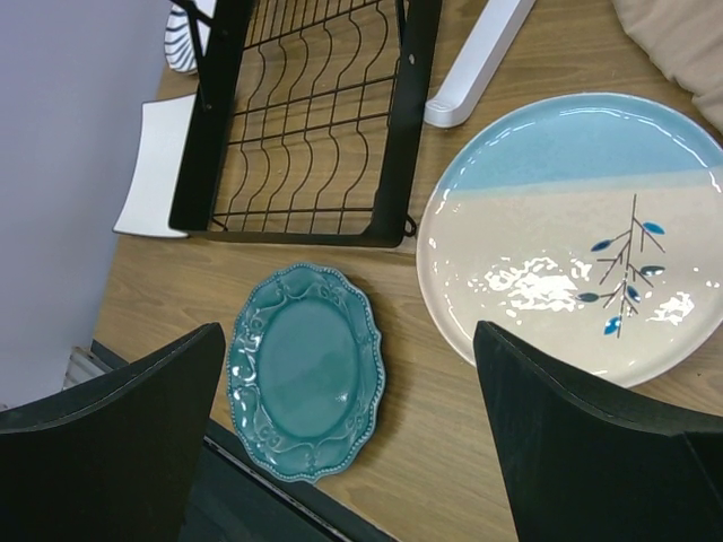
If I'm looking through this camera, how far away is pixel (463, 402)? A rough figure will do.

roughly 343 millimetres

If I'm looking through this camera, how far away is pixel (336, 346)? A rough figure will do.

roughly 417 millimetres

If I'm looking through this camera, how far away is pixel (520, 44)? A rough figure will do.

roughly 364 millimetres

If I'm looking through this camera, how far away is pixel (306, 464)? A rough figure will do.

roughly 398 millimetres

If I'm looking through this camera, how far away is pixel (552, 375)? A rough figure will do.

roughly 94 millimetres

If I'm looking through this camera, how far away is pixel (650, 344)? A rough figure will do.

roughly 262 millimetres

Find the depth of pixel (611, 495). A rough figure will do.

roughly 65 millimetres

